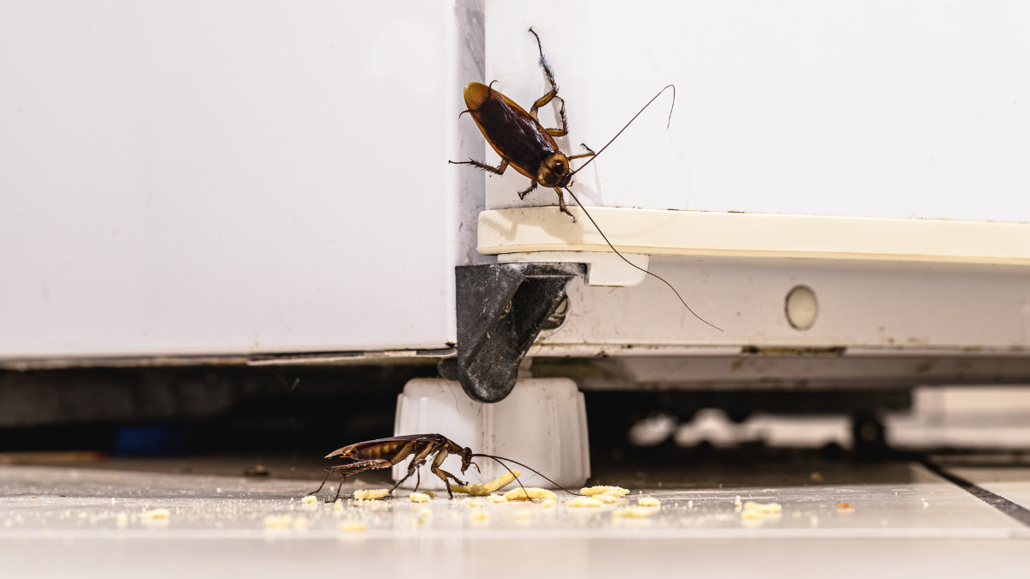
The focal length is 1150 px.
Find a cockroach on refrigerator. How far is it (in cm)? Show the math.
Position in the image: (540, 145)
Edges: (469, 83), (721, 331)
Size in pixels = √((721 - 469)² + (331 - 83)²) = 354 px
Real size ≈ 7.9 cm
Distance = focal length · real size / size in pixels = 1150 · 7.9 / 354 = 25.7 cm
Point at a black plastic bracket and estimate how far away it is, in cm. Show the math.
Position in the image: (501, 322)
Edges: (463, 388), (539, 262)
Size in pixels = √((539 - 463)² + (388 - 262)²) = 147 px
Real size ≈ 3.5 cm
Distance = focal length · real size / size in pixels = 1150 · 3.5 / 147 = 27.4 cm
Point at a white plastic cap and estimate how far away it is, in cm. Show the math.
Position in the image: (500, 430)
Edges: (396, 421), (587, 440)
Size in pixels = √((587 - 396)² + (440 - 421)²) = 192 px
Real size ≈ 4.9 cm
Distance = focal length · real size / size in pixels = 1150 · 4.9 / 192 = 29.3 cm
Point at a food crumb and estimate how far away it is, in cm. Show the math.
Position in the image: (487, 485)
Edges: (454, 491), (521, 473)
Size in pixels = √((521 - 454)² + (491 - 473)²) = 69 px
Real size ≈ 1.7 cm
Distance = focal length · real size / size in pixels = 1150 · 1.7 / 69 = 28.3 cm
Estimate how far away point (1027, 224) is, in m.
0.288
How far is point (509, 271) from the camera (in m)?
0.268
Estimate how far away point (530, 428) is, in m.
0.290
